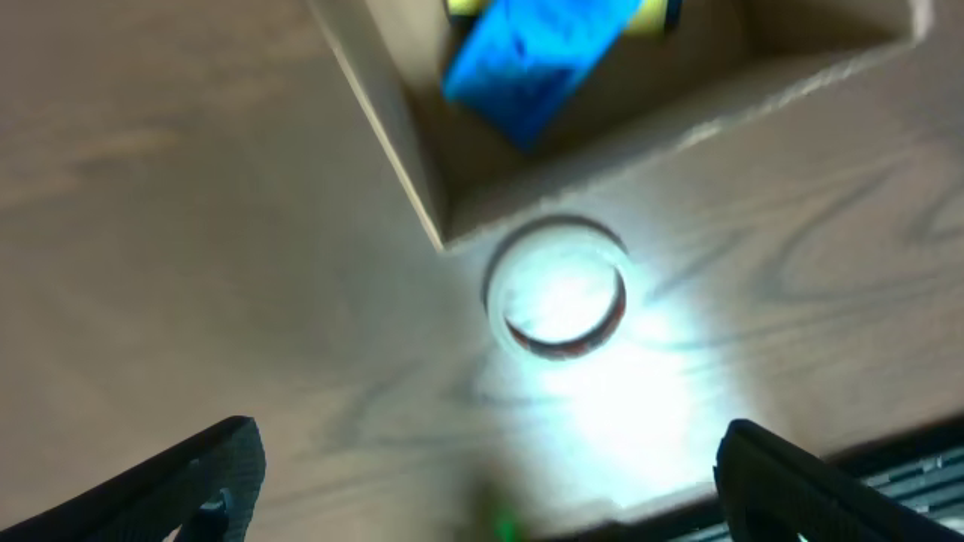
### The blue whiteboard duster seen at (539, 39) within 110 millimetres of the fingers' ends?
No

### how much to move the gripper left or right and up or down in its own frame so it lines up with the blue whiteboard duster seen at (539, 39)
Right by 24 millimetres, up by 70 millimetres

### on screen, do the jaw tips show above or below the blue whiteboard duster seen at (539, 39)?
Below

